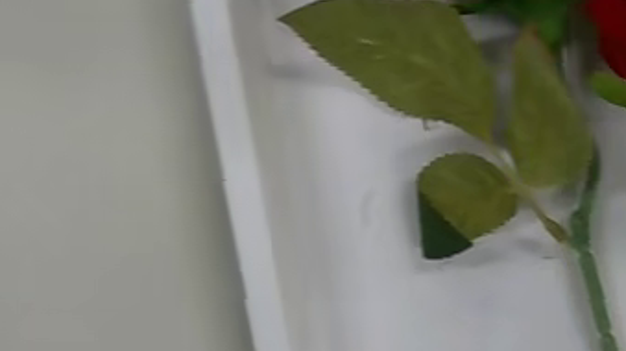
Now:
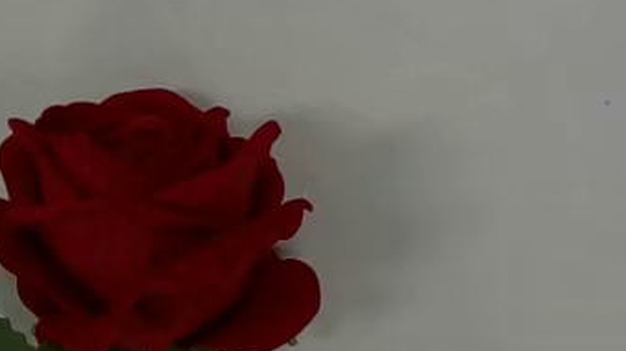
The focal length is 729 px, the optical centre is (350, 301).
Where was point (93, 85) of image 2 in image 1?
out of view
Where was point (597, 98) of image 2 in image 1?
[32, 300]
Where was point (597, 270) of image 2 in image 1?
out of view
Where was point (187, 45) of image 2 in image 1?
out of view
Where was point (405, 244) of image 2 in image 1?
out of view
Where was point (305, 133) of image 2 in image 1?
out of view
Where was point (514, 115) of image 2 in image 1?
out of view
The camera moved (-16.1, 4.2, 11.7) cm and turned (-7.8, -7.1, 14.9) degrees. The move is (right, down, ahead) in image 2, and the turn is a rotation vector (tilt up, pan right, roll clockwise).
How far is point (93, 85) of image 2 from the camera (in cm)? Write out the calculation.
In image 1: out of view, so can't triangulate
Estimated depth ≈ 21.5 cm
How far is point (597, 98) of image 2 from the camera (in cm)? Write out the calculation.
In image 1: (32, 300)
Lens distortion: small
Without the rotation = (32, 300) rotated by (7.8, 7.1, -14.9) degrees = (130, 271)
Parallax in x = 130 − 597 = -467 px
Pixels from centre = 130 − 350 = -220 px
Depth = (focal length × move right − pixels from centre × move ahead) ÷ parallax = (729 × (-16.1) − (-220) × 11.7) ÷ (-467) = (-11736.9 − (-2574)) ÷ (-467) = -9162.9 ÷ (-467) = 19.6 cm
